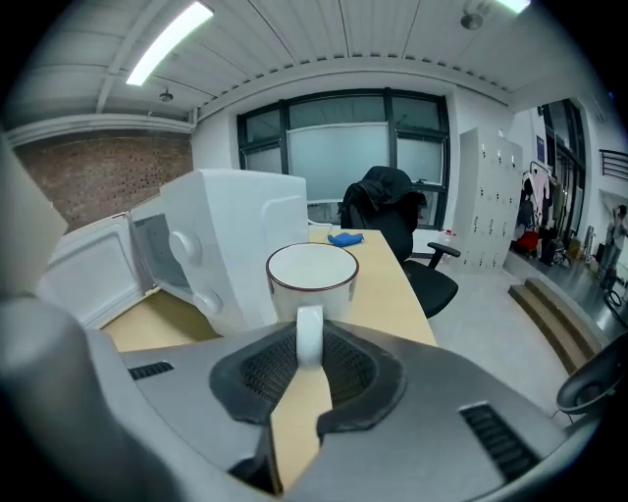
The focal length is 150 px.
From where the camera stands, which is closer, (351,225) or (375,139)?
(351,225)

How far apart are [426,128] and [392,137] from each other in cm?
58.7

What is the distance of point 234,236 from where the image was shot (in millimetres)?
153

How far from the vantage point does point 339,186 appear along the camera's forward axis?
7.650ft

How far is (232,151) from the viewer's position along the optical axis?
221.5cm

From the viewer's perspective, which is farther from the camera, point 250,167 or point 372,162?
point 250,167

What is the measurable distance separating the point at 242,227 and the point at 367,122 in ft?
8.970

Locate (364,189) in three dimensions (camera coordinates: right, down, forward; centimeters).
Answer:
(30.0, -33.7, 79.6)

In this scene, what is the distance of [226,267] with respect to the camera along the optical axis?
0.144 m

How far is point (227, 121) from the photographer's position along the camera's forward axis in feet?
6.426

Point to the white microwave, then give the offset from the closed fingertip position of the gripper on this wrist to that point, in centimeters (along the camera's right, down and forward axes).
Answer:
(232, 243), offset (-8.0, -5.8, 4.4)

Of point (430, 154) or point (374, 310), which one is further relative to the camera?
point (430, 154)

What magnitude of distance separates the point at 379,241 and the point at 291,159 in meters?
2.353

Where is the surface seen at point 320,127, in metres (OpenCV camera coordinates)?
(0.132, -1.945, 2.013)

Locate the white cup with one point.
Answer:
(312,277)

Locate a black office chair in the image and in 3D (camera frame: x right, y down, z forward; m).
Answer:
(391, 221), at (0.532, -0.185, 0.928)

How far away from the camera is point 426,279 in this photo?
79.8cm

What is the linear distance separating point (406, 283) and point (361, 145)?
2.416m

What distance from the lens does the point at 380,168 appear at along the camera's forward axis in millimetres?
853

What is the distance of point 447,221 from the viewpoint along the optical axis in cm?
181.7

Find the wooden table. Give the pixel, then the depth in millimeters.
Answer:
(388, 284), 348 millimeters
